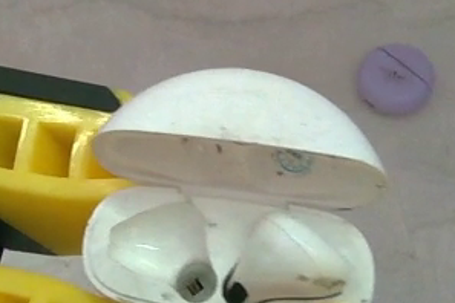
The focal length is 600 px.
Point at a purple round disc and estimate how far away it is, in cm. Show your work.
Pixel: (397, 75)
Edges: (357, 80), (434, 80)
Apparent size = 434 - 357 = 77 px
True size: about 4.9 cm
Distance from the camera = focal length * true size / apparent size = 600 * 4.9 / 77 = 38.2 cm
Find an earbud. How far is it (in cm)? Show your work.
Pixel: (160, 244)
Edges: (124, 265), (205, 248)
Apparent size = sqrt((205 - 124)^2 + (265 - 248)^2) = 83 px
True size: about 1.4 cm
Distance from the camera = focal length * true size / apparent size = 600 * 1.4 / 83 = 10.1 cm
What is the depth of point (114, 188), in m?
0.113
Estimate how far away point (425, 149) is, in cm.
40.4
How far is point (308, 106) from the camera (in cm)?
9.3
